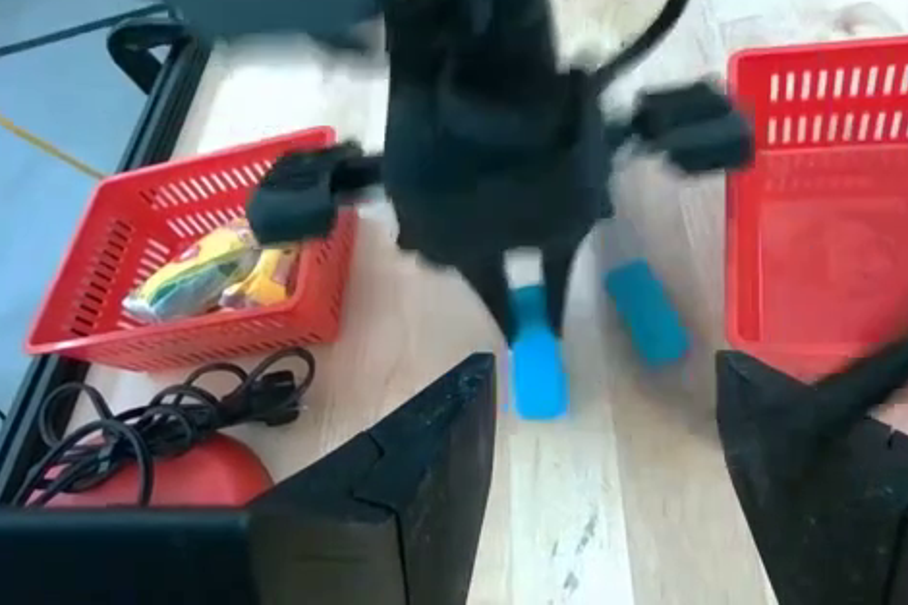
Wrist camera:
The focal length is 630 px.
the basket at (889, 186) lateral position vs fingertips (inches; use signs: + is left): -6
forward gripper travel left to the basket at (889, 186) (inches): 8
